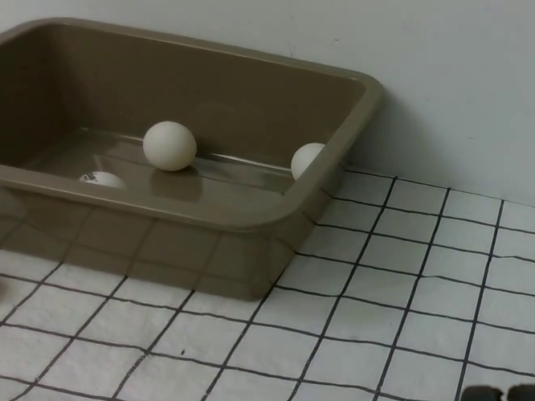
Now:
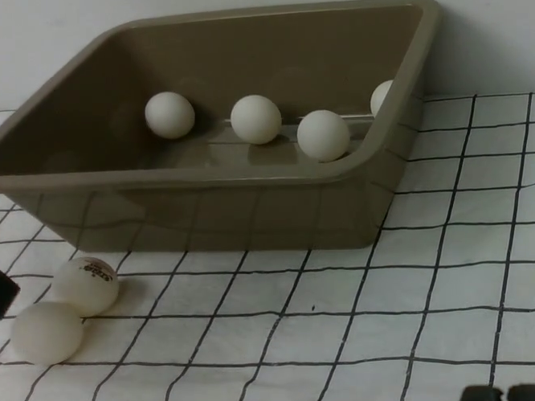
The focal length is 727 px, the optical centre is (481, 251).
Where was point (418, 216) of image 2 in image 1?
[314, 281]
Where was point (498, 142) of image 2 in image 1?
[408, 227]
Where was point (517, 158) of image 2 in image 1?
[424, 247]
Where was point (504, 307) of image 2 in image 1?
[380, 391]
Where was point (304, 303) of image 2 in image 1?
[174, 345]
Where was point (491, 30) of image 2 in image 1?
[425, 123]
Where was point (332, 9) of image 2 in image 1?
[277, 62]
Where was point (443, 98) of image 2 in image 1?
[364, 172]
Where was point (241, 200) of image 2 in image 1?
[137, 226]
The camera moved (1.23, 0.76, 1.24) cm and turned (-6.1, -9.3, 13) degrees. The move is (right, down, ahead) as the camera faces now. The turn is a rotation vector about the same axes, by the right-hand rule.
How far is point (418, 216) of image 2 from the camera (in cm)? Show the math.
Same point in image 1: (314, 281)
Lens distortion: small
With the camera's turn undone = (314, 281) rotated by (6.1, 9.3, -13) degrees = (436, 227)
Disparity in x = 436 - 418 = 18 px
Pixels from centre = 436 - 481 = -45 px
Depth = (focal length × move right - pixels from centre × move ahead) / disparity = (727 × 1.23 - (-45) × 1.24) / 18 = (894.21 - (-55.8)) / 18 = 950.01 / 18 = 52.8 cm
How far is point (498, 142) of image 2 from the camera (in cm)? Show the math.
Same point in image 1: (408, 227)
Lens distortion: small
With the camera's turn undone = (408, 227) rotated by (6.1, 9.3, -13) degrees = (513, 153)
Disparity in x = 513 - 498 = 15 px
Pixels from centre = 513 - 481 = 32 px
Depth = (focal length × move right - pixels from centre × move ahead) / disparity = (727 × 1.23 - 32 × 1.24) / 15 = (894.21 - 39.68) / 15 = 854.53 / 15 = 57.0 cm
